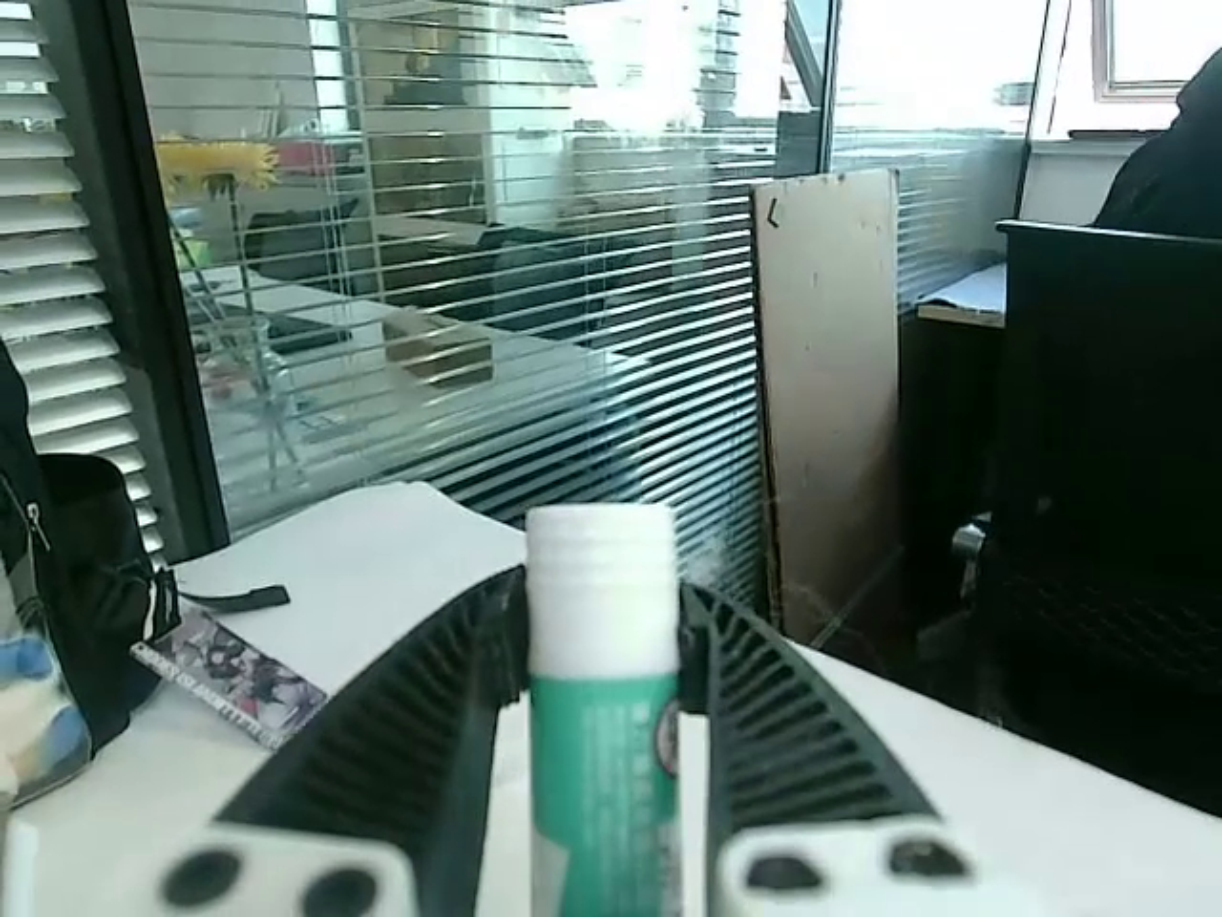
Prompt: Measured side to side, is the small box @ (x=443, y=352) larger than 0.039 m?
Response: Yes

